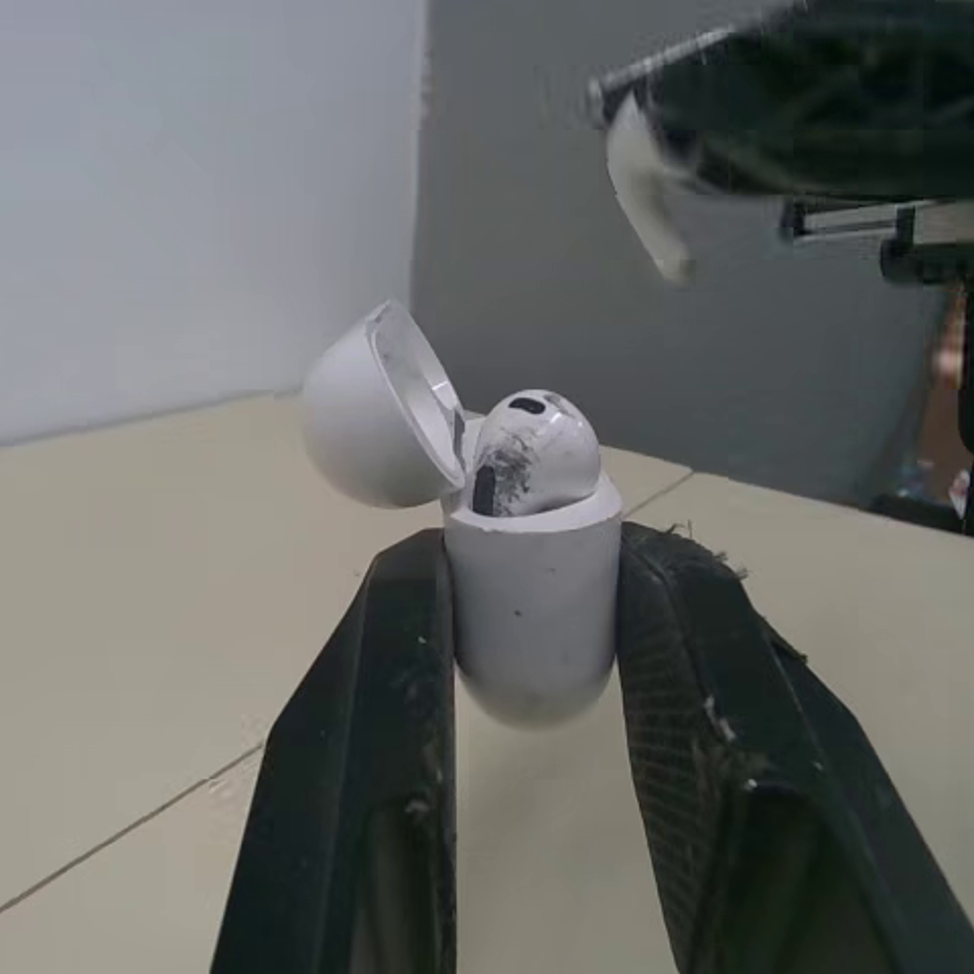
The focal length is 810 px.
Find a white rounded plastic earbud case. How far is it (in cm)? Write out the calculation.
Location: (390, 437)
Edges: (359, 321), (606, 681)
Size in pixels = sqrt((606 - 359)^2 + (681 - 321)^2) = 437 px
Actual size ≈ 4.7 cm
Distance from the camera = focal length * actual size / size in pixels = 810 * 4.7 / 437 = 8.7 cm
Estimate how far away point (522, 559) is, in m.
0.08
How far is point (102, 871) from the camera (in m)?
0.24
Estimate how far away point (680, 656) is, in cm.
6.8
